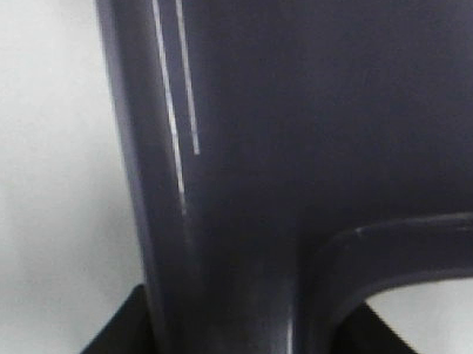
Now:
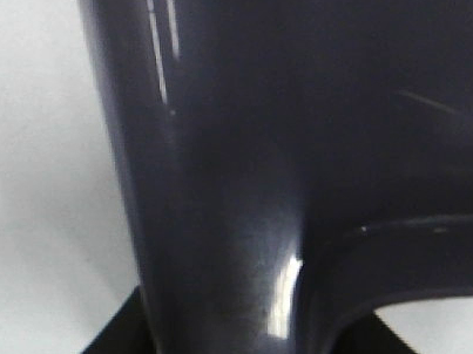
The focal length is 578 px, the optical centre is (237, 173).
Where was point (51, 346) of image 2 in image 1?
out of view
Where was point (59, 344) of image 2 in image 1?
out of view
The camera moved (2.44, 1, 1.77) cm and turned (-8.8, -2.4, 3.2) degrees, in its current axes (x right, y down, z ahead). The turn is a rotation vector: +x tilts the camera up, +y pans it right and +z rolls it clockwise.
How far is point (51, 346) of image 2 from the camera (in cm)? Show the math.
Match in image 1: out of view, so can't triangulate
Depth by eye ≈ 15.6 cm
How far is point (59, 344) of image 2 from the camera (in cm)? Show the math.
Match in image 1: out of view, so can't triangulate
Depth by eye ≈ 15.6 cm
